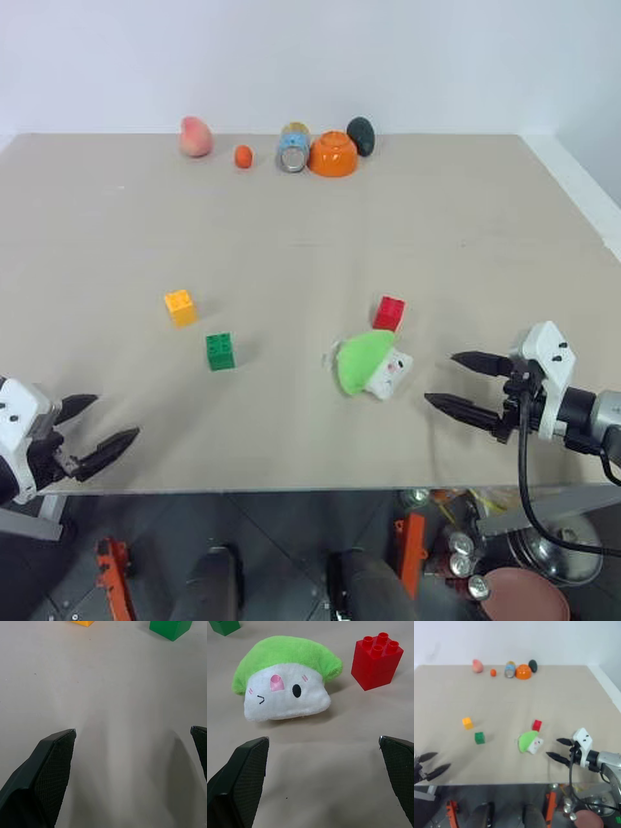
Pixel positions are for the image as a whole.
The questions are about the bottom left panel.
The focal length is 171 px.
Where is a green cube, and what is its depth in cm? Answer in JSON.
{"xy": [171, 627], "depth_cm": 15.9}
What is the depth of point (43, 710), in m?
0.123
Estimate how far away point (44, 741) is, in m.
0.075
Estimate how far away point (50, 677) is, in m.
0.141
